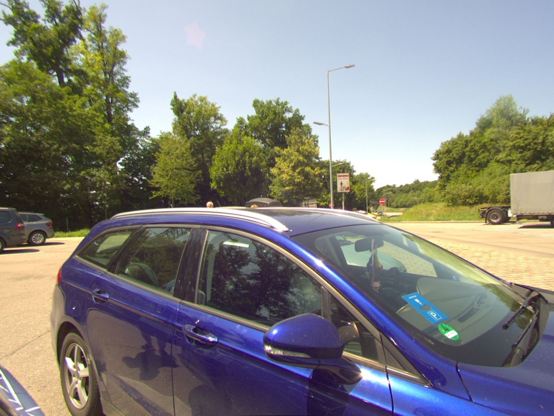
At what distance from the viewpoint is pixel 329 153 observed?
27.1 m

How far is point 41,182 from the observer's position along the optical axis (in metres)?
23.9

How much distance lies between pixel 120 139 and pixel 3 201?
522 inches

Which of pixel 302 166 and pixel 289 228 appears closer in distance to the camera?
pixel 289 228

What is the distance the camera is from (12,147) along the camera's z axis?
22321 mm

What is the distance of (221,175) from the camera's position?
34741 mm

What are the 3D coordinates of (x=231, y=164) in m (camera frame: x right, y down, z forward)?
(-4.45, -4.16, 34.23)

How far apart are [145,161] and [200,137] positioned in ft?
33.6

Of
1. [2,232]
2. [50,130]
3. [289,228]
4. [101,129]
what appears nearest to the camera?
[289,228]

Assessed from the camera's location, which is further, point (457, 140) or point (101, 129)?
point (457, 140)

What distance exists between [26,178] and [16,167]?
972 millimetres

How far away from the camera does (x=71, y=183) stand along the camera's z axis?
27352mm

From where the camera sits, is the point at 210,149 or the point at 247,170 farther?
the point at 210,149

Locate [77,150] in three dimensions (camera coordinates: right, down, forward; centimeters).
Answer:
(-1495, -419, 2590)

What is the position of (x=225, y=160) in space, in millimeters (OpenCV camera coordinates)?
(-5180, -4669, 34941)

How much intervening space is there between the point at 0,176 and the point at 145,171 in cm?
1374

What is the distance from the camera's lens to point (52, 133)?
98.7 ft

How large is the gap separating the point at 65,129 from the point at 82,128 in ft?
12.4

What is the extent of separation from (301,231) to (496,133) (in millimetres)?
50642

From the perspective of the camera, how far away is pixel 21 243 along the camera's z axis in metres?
13.4

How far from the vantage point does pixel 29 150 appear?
2652cm

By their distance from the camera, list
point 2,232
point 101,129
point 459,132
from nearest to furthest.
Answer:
point 2,232 < point 101,129 < point 459,132

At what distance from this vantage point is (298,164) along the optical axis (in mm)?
23926
